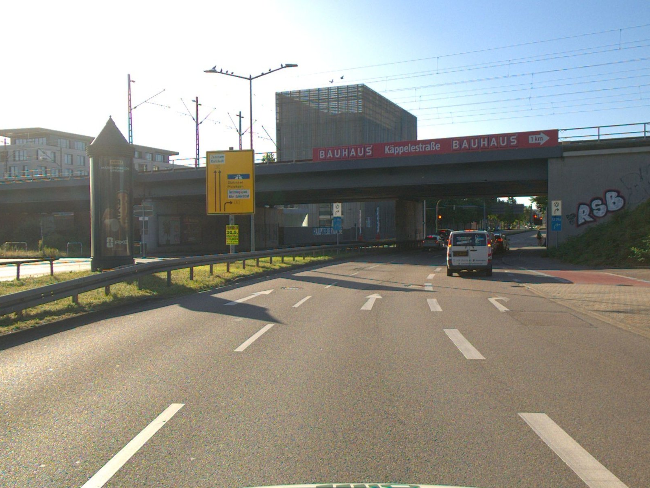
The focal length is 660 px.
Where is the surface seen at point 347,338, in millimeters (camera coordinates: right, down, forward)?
(382, 1488, 10877)

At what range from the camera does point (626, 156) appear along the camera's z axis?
3975 cm

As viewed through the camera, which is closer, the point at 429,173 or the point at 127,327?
the point at 127,327

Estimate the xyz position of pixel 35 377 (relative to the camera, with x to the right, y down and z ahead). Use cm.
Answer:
(-328, 143, 748)

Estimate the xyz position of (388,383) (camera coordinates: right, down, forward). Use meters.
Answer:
(0.72, 1.50, 7.41)

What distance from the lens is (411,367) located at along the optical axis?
840 cm

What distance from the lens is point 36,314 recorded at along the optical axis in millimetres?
12112

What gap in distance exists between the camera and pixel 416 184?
48.4 meters

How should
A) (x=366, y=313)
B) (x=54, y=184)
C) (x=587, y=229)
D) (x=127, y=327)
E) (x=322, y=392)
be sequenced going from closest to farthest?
(x=322, y=392) < (x=127, y=327) < (x=366, y=313) < (x=587, y=229) < (x=54, y=184)

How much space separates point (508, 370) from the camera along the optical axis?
824 centimetres

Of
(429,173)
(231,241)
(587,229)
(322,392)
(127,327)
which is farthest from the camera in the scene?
(231,241)

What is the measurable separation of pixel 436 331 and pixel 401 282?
1362 centimetres

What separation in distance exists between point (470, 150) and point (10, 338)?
126 ft

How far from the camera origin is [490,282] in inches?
1024

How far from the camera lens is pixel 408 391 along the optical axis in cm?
700

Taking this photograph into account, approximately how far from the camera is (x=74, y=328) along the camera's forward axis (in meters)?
11.3

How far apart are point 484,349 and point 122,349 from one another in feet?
17.4

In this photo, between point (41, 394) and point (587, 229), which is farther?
point (587, 229)

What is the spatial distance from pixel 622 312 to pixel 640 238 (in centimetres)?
2060

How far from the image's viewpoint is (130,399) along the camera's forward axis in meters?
6.41

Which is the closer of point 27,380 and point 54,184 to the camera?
point 27,380

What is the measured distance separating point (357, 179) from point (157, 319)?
127 feet

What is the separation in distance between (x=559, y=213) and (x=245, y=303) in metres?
29.5
